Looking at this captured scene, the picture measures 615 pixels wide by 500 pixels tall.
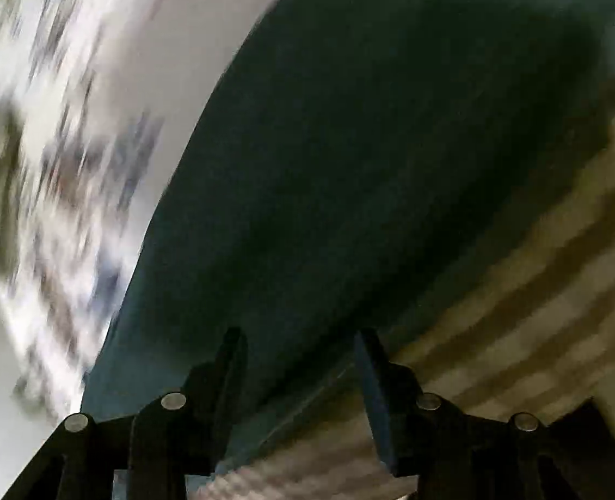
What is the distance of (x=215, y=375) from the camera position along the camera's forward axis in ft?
0.280

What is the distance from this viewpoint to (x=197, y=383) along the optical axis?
0.082 meters

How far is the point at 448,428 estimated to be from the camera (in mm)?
62

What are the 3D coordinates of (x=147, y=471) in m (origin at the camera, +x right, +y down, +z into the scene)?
(-0.031, 0.043, 0.048)

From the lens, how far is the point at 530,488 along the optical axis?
42mm

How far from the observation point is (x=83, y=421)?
0.060 metres

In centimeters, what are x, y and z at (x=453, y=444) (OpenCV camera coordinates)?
(3.1, 4.2, 5.8)

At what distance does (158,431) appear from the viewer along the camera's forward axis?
6.0cm

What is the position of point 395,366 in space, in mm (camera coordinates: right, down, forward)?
(24, 32, 86)

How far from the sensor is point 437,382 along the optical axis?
0.099 m

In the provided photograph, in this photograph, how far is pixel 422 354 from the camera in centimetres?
9.8

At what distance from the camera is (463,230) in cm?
8.6
